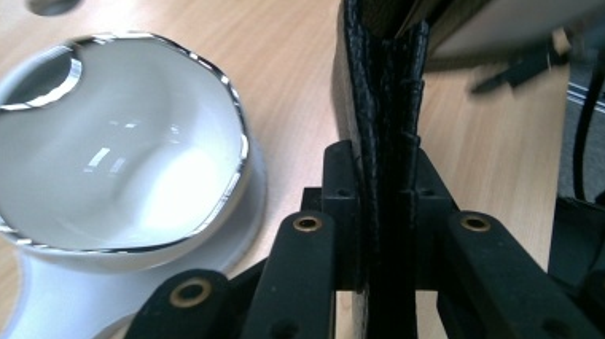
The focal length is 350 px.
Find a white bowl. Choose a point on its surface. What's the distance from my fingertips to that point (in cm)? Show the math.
Where the fingertips would meet: pixel (365, 172), depth ≈ 11.4 cm
White bowl: pixel (126, 156), depth ≈ 24.9 cm
Forward = object depth − fingertip depth = 24.9 − 11.4 = 13.5 cm
Right of the fingertips ≈ -16.2 cm
Down from the fingertips ≈ -0.2 cm
Straight-line distance = √(forward² + right² + down²) = √(13.5² + (-16.2)² + (-0.2)²) = 21.1 cm
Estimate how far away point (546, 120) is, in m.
0.328
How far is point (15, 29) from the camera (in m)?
0.324
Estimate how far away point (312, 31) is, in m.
0.359
